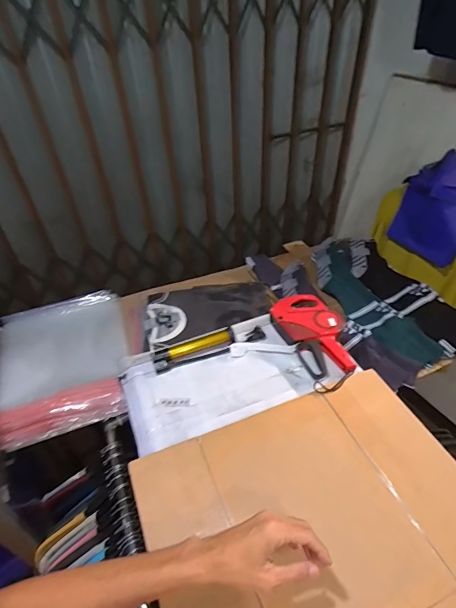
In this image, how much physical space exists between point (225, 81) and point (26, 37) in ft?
2.44

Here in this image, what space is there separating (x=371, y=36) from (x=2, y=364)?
1.88 metres

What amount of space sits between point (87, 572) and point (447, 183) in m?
1.34

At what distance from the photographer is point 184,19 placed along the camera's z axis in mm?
1490

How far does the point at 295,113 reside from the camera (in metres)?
1.84

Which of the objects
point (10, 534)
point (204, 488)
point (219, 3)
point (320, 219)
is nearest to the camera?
point (204, 488)

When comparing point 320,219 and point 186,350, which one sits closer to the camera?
point 186,350

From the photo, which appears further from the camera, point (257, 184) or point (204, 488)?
point (257, 184)

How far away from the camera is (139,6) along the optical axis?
1393mm

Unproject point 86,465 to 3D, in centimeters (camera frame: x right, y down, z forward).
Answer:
(-35.9, 41.1, 92.7)

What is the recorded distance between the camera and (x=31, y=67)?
4.888 feet

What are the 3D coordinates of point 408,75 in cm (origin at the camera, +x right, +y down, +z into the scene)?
(75.7, -95.0, 165.9)

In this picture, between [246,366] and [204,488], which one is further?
[246,366]

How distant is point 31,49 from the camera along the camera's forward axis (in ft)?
4.76

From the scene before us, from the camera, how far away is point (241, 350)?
2.714ft

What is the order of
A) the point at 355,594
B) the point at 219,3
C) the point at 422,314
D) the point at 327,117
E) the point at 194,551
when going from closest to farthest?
the point at 194,551 < the point at 355,594 < the point at 422,314 < the point at 219,3 < the point at 327,117

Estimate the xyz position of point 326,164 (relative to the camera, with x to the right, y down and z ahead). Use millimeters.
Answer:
(525, -729, 2061)

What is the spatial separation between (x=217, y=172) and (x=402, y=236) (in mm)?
965

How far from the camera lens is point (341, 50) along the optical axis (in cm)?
173.1

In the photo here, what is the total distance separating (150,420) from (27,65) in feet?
4.82

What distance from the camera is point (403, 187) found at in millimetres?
1438

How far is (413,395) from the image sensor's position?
5.740ft

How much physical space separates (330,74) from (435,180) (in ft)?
2.89
